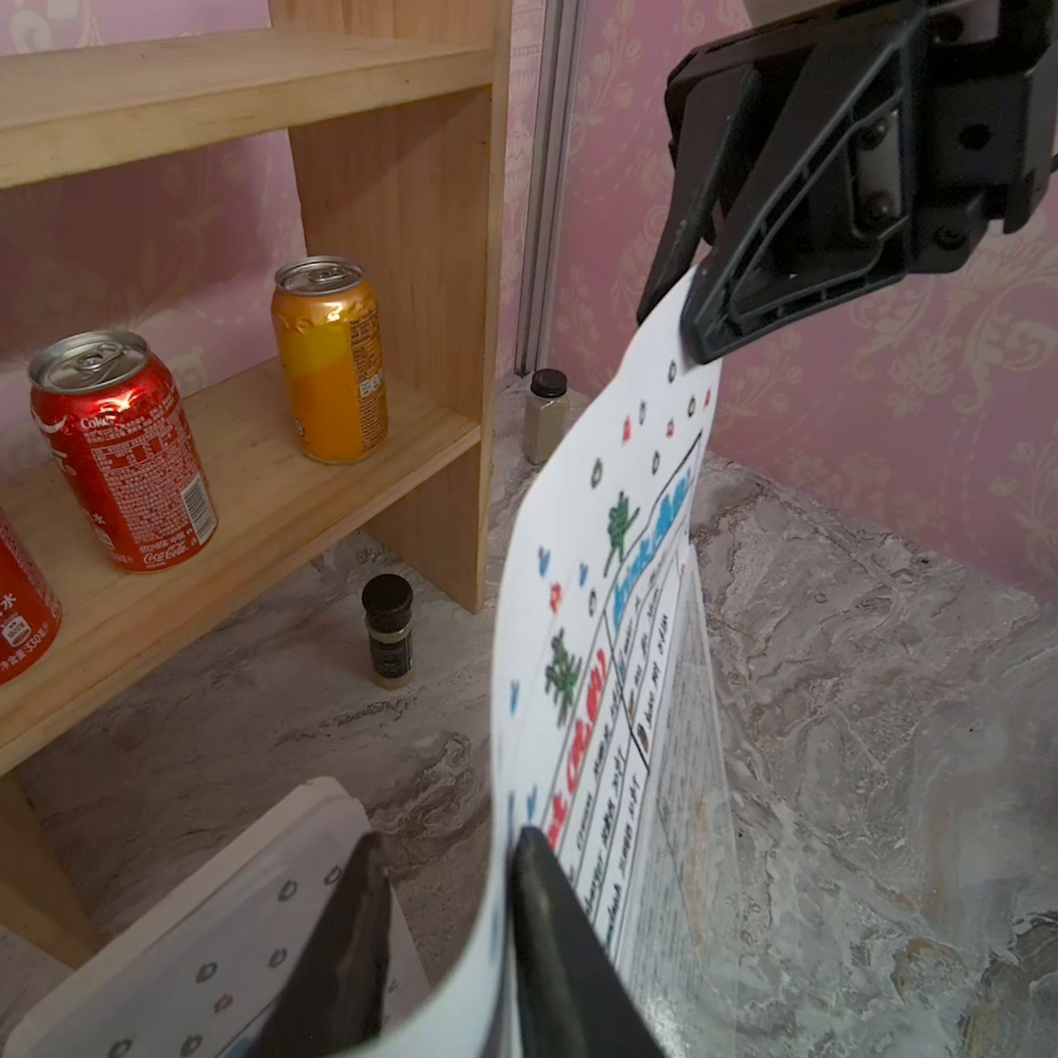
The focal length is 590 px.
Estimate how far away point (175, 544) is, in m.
0.332
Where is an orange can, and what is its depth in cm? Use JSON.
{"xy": [320, 302], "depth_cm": 33.8}
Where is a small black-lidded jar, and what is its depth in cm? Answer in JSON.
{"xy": [384, 597], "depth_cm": 47.8}
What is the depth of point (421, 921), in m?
0.410
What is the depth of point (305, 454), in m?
0.426
